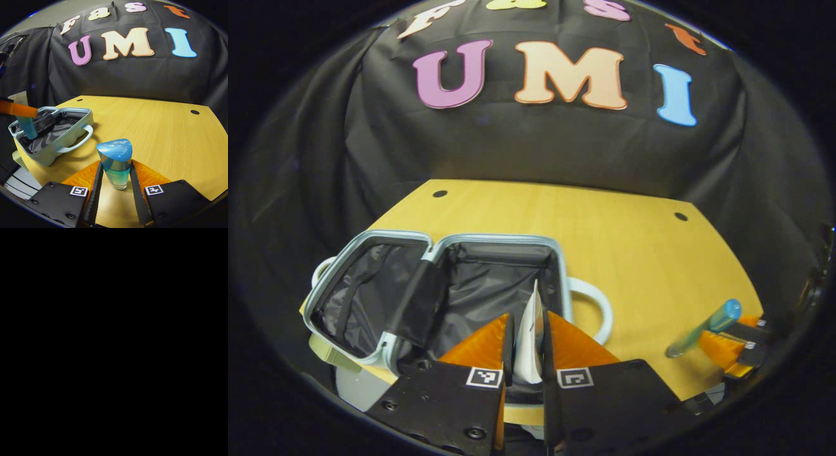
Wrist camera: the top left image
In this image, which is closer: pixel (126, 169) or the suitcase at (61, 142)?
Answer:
pixel (126, 169)
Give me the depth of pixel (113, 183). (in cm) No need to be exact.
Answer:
approx. 14 cm
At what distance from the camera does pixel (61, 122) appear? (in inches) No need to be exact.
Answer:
approx. 20 in
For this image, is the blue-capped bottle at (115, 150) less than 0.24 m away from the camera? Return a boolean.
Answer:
true
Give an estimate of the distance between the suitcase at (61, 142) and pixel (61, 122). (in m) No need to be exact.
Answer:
approx. 0.25 m
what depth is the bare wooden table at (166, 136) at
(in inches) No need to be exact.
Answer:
approx. 14 in
